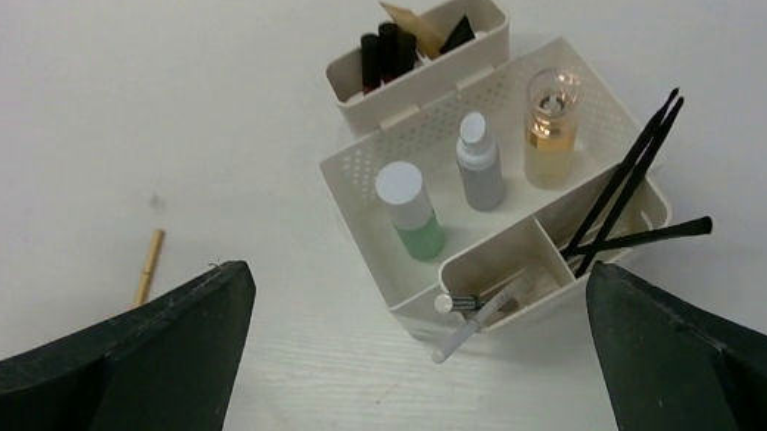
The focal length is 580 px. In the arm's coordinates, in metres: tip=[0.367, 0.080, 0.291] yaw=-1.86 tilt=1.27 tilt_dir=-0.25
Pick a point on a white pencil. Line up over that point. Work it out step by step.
White pencil: at (479, 322)
Where the gripper would land: (481, 385)
Offset right in the picture: about 0.007 m
Offset up in the picture: about 0.020 m
Picture right, in the arm's axes = (cos(yaw), sin(yaw)) = (cos(-1.86), sin(-1.86)) = (-0.285, -0.958)
Picture up, in the arm's axes = (-sin(yaw), cos(yaw)) = (0.958, -0.285)
Move = offset right * picture right + offset up * picture up = 0.007 * (-0.285, -0.958) + 0.020 * (0.958, -0.285) = (0.017, -0.012) m
Target = tip + move = (0.367, 0.080) + (0.017, -0.012) = (0.384, 0.068) m
Distance to move = sqrt(0.017^2 + (-0.012)^2) = 0.021 m
Lined up before moving (within 0.02 m)? 0.021 >= 0.02, so no
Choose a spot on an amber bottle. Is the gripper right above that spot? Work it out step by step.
Amber bottle: at (549, 121)
Where the gripper would land: (481, 385)
Offset right in the picture: about 0.058 m
Offset up in the picture: about 0.156 m
Picture right, in the arm's axes = (cos(yaw), sin(yaw)) = (cos(-1.86), sin(-1.86)) = (-0.285, -0.958)
Picture up, in the arm's axes = (-sin(yaw), cos(yaw)) = (0.958, -0.285)
Move = offset right * picture right + offset up * picture up = 0.058 * (-0.285, -0.958) + 0.156 * (0.958, -0.285) = (0.133, -0.100) m
Target = tip + move = (0.367, 0.080) + (0.133, -0.100) = (0.500, -0.020) m
Distance to move = sqrt(0.133^2 + (-0.100)^2) = 0.166 m
Lined up (within 0.02 m)? 0.166 >= 0.02, so no
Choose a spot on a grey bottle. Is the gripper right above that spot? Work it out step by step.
Grey bottle: at (480, 168)
Where the gripper would land: (481, 385)
Offset right in the picture: about 0.010 m
Offset up in the picture: about 0.136 m
Picture right, in the arm's axes = (cos(yaw), sin(yaw)) = (cos(-1.86), sin(-1.86)) = (-0.285, -0.958)
Picture up, in the arm's axes = (-sin(yaw), cos(yaw)) = (0.958, -0.285)
Move = offset right * picture right + offset up * picture up = 0.010 * (-0.285, -0.958) + 0.136 * (0.958, -0.285) = (0.127, -0.048) m
Target = tip + move = (0.367, 0.080) + (0.127, -0.048) = (0.494, 0.032) m
Distance to move = sqrt(0.127^2 + (-0.048)^2) = 0.136 m
Lined up (within 0.02 m)? 0.136 >= 0.02, so no
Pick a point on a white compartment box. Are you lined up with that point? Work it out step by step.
White compartment box: at (364, 158)
Where the gripper would land: (481, 385)
Offset right in the picture: about -0.073 m
Offset up in the picture: about 0.150 m
Picture right, in the arm's axes = (cos(yaw), sin(yaw)) = (cos(-1.86), sin(-1.86)) = (-0.285, -0.958)
Picture up, in the arm's axes = (-sin(yaw), cos(yaw)) = (0.958, -0.285)
Move = offset right * picture right + offset up * picture up = -0.073 * (-0.285, -0.958) + 0.150 * (0.958, -0.285) = (0.165, 0.027) m
Target = tip + move = (0.367, 0.080) + (0.165, 0.027) = (0.532, 0.107) m
Distance to move = sqrt(0.165^2 + 0.027^2) = 0.167 m
Lined up (within 0.02 m)? 0.167 >= 0.02, so no
